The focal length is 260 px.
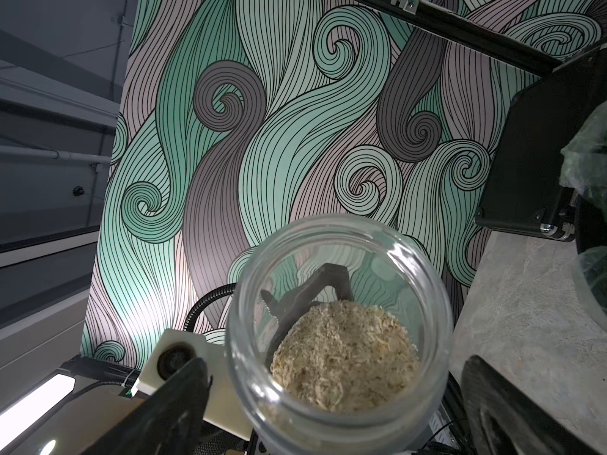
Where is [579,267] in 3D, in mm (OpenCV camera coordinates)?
(176, 24, 145)

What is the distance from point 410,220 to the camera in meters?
0.639

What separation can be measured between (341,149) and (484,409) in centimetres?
60.0

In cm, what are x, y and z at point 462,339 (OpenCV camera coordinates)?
(37.9, 24.9, 57.4)

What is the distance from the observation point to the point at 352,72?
0.598 m

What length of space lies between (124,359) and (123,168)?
1.608 feet

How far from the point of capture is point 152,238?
2.319ft

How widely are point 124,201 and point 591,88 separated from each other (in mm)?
986

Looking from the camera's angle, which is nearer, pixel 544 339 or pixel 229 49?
pixel 544 339

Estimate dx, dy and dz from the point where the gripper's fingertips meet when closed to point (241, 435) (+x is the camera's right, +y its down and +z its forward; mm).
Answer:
(-51, 80, 82)

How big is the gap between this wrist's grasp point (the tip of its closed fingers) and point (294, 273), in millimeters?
36

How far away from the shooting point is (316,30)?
1.937ft

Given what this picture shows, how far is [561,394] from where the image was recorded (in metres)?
0.339

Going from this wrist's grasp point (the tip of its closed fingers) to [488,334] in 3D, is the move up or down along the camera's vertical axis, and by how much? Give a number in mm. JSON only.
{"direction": "down", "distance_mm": 161}

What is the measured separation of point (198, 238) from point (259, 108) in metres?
0.344

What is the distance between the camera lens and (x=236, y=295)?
0.305 feet

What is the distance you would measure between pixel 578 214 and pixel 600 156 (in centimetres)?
3.8

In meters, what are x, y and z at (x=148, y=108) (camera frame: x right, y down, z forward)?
(-0.370, -0.269, 0.655)

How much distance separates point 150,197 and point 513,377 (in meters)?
0.865

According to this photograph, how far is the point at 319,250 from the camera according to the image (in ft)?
0.346

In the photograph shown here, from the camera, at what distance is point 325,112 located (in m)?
0.617

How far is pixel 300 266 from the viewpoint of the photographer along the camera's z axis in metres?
0.101

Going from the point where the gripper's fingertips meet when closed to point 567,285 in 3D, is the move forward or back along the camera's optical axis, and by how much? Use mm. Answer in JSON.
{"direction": "forward", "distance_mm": 272}

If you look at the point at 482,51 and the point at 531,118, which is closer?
the point at 531,118

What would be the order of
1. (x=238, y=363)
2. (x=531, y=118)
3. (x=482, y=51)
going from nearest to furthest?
(x=238, y=363)
(x=531, y=118)
(x=482, y=51)

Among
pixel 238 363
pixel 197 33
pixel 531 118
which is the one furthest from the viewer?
pixel 197 33
